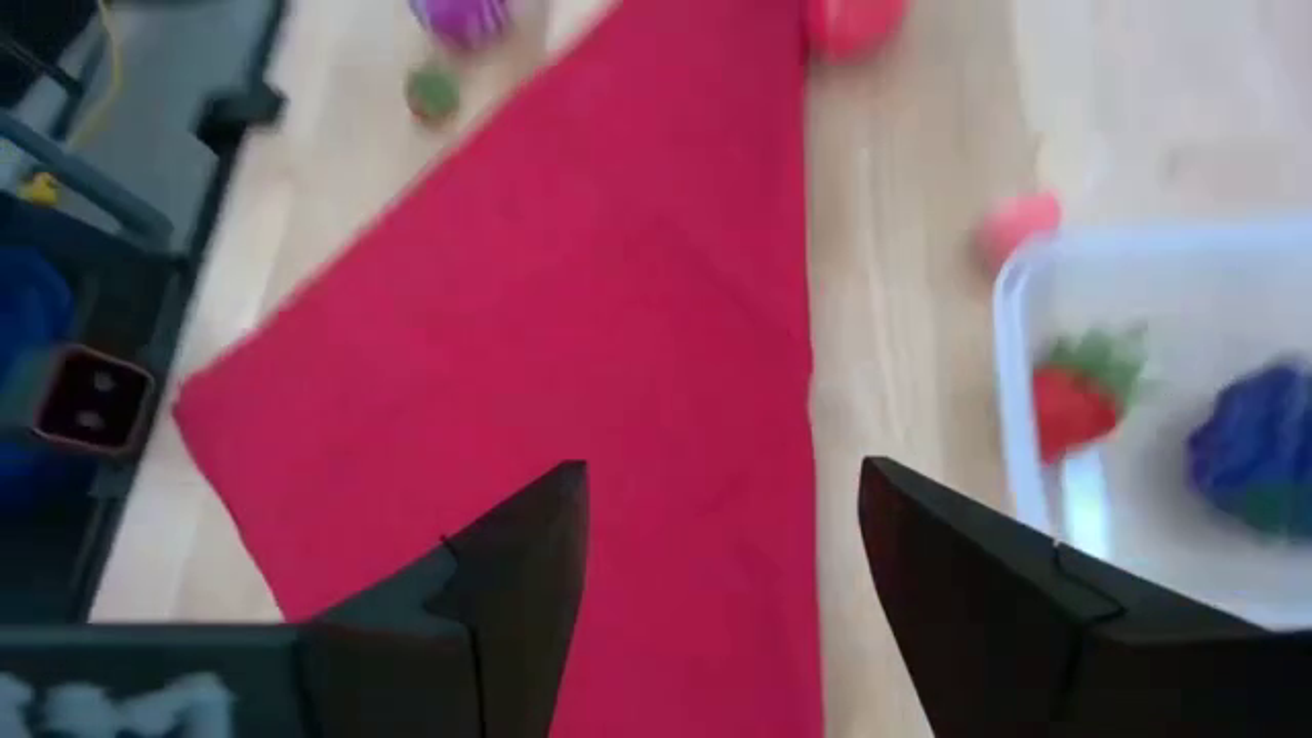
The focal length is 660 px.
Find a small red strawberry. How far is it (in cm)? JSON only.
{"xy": [1087, 372], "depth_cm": 21.9}
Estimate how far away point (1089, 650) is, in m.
0.056
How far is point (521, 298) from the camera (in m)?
0.308
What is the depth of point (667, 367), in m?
0.280
